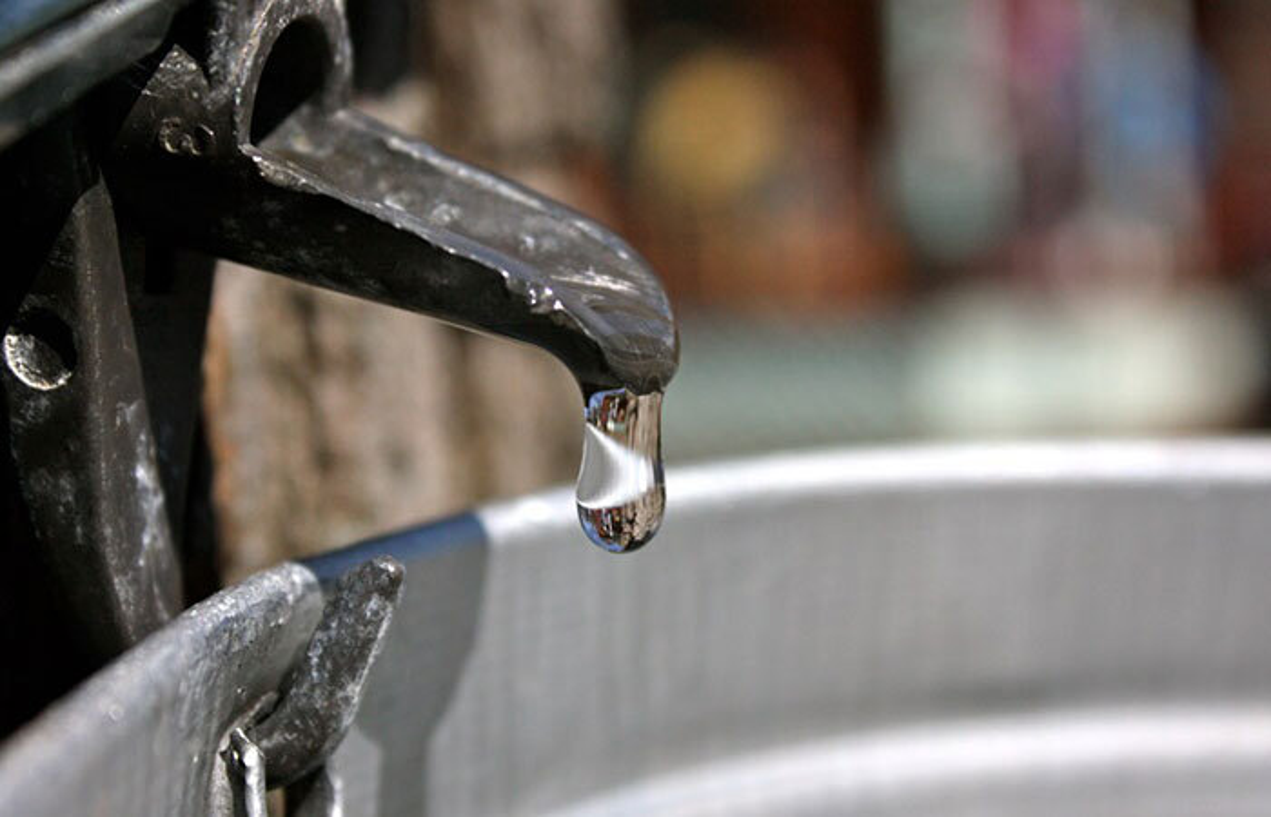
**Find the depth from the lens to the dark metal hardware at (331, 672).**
Approx. 6.5 inches.

